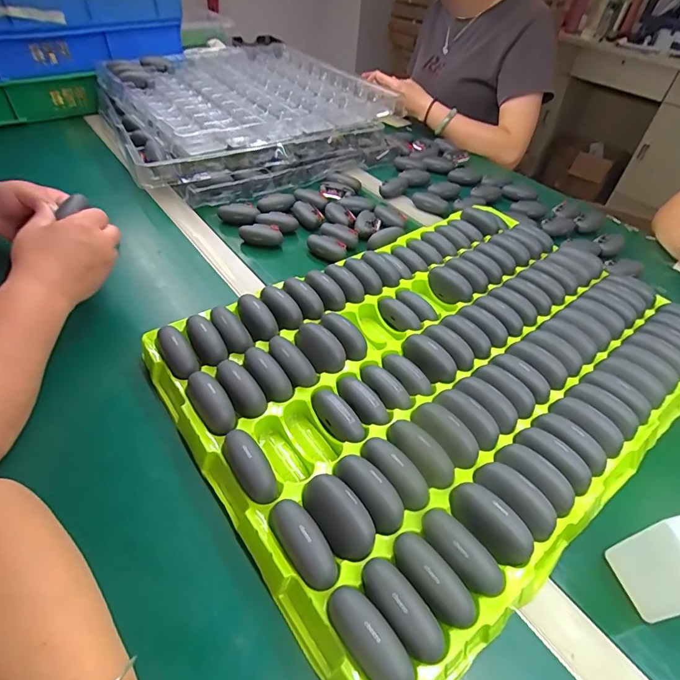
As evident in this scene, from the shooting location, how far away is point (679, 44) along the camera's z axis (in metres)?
1.880

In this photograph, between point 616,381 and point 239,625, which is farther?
point 616,381

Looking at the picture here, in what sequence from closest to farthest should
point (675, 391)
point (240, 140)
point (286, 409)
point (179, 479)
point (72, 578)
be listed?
point (72, 578) → point (179, 479) → point (286, 409) → point (675, 391) → point (240, 140)

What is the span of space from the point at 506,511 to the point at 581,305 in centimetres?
31.7

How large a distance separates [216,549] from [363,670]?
13.3 cm

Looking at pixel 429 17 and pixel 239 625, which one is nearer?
pixel 239 625

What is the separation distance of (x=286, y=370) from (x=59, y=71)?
98.4 centimetres

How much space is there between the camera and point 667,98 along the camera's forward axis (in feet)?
5.970

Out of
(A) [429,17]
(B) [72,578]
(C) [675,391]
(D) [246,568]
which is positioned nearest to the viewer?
(B) [72,578]

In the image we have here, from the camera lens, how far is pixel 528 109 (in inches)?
33.74

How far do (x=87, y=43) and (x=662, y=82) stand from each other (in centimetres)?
219.4

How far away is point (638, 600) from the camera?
0.317 meters

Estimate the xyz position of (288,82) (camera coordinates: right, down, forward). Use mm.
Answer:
(-103, -511, 826)

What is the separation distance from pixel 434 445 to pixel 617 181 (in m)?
2.429

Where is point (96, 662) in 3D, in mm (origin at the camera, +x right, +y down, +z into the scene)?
(-139, 184, 237)

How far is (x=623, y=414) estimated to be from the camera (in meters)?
0.407

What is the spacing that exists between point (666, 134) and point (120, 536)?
254.0cm

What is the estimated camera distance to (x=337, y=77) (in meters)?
0.862

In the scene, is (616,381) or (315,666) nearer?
(315,666)

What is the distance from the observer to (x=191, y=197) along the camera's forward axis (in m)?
0.669

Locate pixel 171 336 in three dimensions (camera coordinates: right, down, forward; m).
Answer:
(-0.167, -0.003, 0.411)

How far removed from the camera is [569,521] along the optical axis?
339mm

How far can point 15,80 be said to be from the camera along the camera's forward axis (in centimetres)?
90.3
